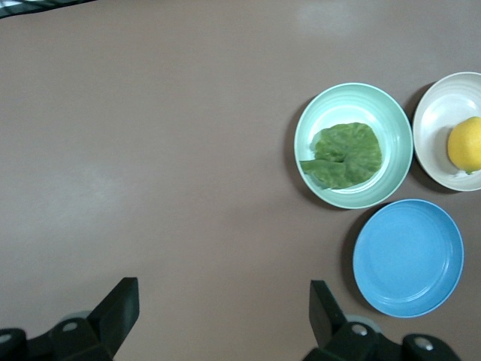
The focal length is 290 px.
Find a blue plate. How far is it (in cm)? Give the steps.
Pixel: (408, 261)
Edges: (408, 199), (408, 317)
Span in pixels = 317 - 199 = 118 px
True span ≈ 19.6 cm
Depth = focal length * true span / span in pixels = 290 * 19.6 / 118 = 48.2 cm
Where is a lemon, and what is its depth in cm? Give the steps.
Pixel: (464, 135)
Edges: (464, 121), (464, 170)
Span in pixels = 170 - 121 = 49 px
True span ≈ 7.9 cm
Depth = focal length * true span / span in pixels = 290 * 7.9 / 49 = 46.8 cm
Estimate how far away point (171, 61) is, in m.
0.447
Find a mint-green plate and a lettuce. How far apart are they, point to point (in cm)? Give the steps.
Mint-green plate: pixel (346, 103), depth ≈ 47.5 cm
Lettuce: pixel (348, 156), depth ≈ 47.3 cm
Difference in the image plane ≈ 8.7 cm
Depth difference = 47.5 - 47.3 = 0.2 cm
Total distance = sqrt(difference in the image plane^2 + depth difference^2) = sqrt(8.7^2 + 0.2^2) = 8.7 cm
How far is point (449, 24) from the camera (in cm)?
50.1
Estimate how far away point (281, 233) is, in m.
0.473
